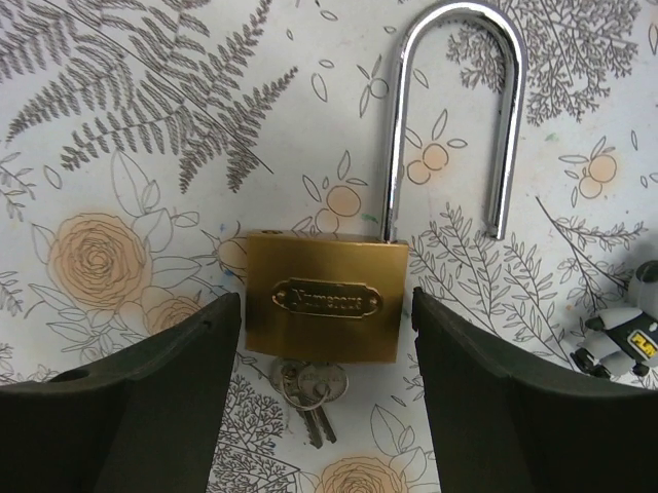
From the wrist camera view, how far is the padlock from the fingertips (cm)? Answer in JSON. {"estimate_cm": 0.8}
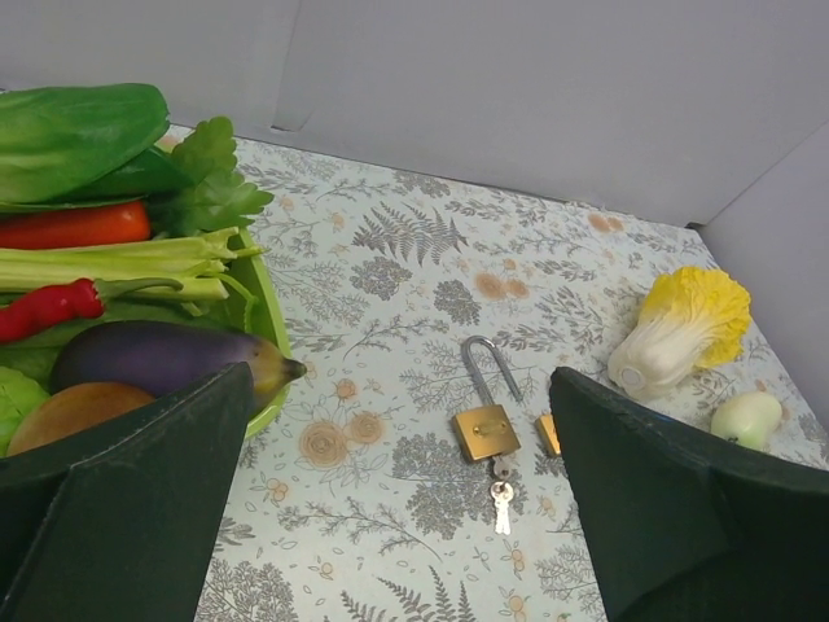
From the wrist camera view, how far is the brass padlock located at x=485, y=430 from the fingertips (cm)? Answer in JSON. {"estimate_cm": 33.5}
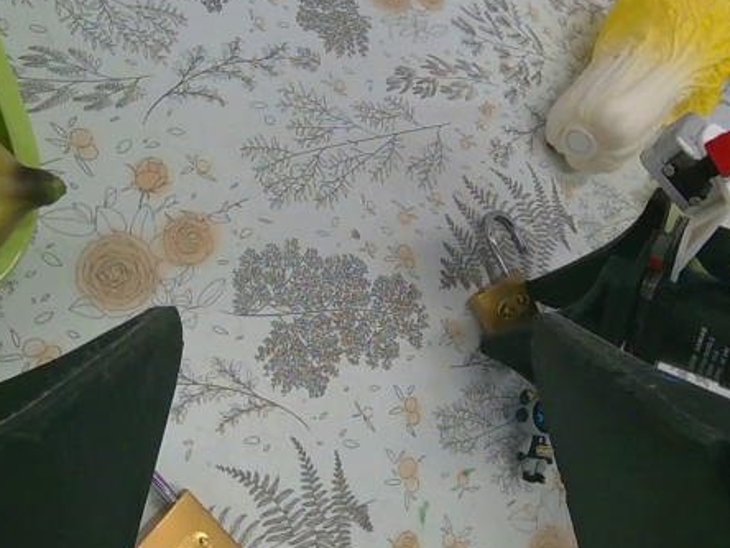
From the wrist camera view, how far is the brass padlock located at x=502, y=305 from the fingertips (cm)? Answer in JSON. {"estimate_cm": 30.3}
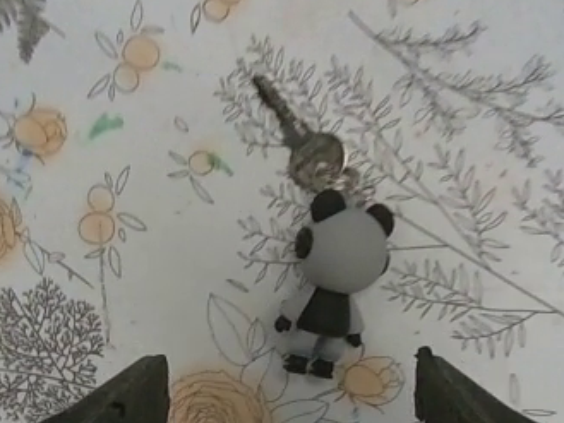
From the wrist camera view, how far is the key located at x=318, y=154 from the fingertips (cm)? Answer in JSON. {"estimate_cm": 9.4}
